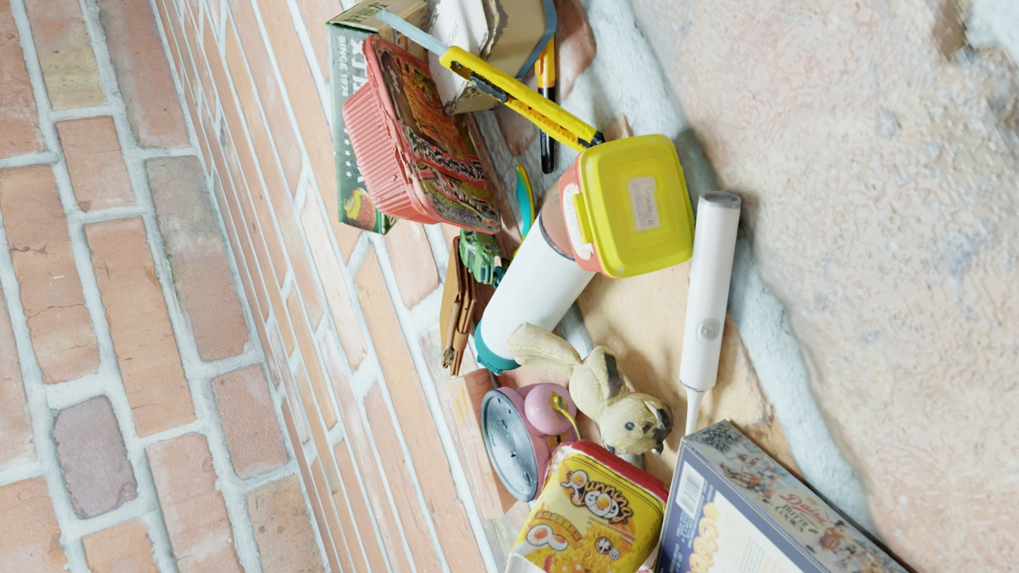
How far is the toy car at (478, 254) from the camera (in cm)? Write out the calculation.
Edge pixels: (480, 232), (480, 283)
Actual size ≈ 5.3 cm
Size in the image = 283 - 232 = 51 px
Focal length ≈ 730 px
Distance = focal length · actual size / size in the image = 730 · 5.3 / 51 = 75.9 cm
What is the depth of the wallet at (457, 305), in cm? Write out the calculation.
Edge pixels: (460, 238), (441, 362)
Actual size ≈ 14.5 cm
Size in the image = √((460 - 441)² + (362 - 238)²) = 125 px
Distance = focal length · actual size / size in the image = 730 · 14.5 / 125 = 84.7 cm
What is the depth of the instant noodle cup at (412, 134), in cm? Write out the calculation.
Edge pixels: (370, 34), (444, 223)
Actual size ≈ 19.4 cm
Size in the image = √((444 - 370)² + (223 - 34)²) = 203 px
Distance = focal length · actual size / size in the image = 730 · 19.4 / 203 = 69.8 cm
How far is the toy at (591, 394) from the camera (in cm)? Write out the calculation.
Edge pixels: (522, 323), (659, 454)
Actual size ≈ 15.7 cm
Size in the image = √((659 - 522)² + (454 - 323)²) = 190 px
Distance = focal length · actual size / size in the image = 730 · 15.7 / 190 = 60.3 cm
